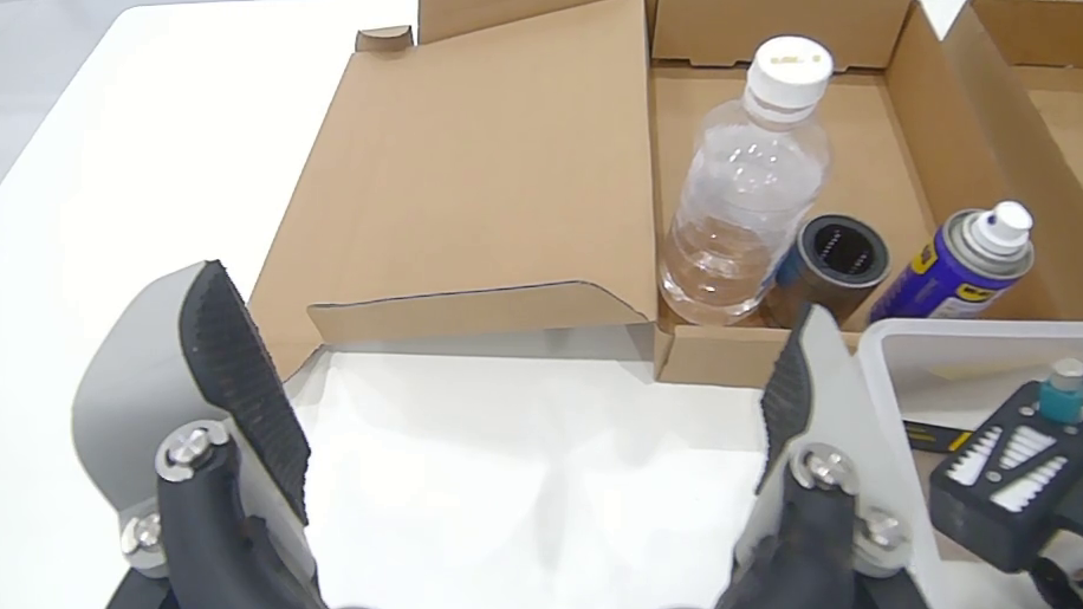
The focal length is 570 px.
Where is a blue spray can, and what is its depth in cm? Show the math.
Location: (978, 253)
Endpoints: (929, 243), (985, 307)
Apparent size = √((985 − 929)² + (307 − 243)²) = 85 px
Actual size ≈ 4.4 cm
Depth = focal length × actual size / apparent size = 570 × 4.4 / 85 = 29.5 cm
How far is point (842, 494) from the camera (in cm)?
8.4
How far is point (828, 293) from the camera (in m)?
0.30
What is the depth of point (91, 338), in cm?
38.4
